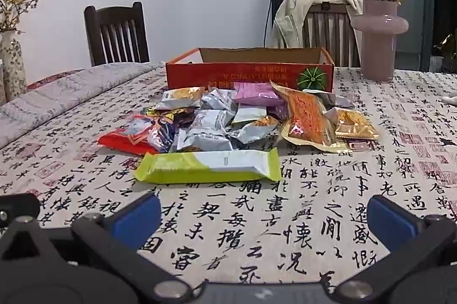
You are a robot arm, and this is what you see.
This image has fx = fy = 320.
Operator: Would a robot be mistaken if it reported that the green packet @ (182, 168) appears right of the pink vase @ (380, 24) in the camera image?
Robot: Yes.
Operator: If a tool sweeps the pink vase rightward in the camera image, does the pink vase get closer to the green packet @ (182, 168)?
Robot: No.
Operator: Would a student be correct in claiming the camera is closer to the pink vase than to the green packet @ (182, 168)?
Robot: No.
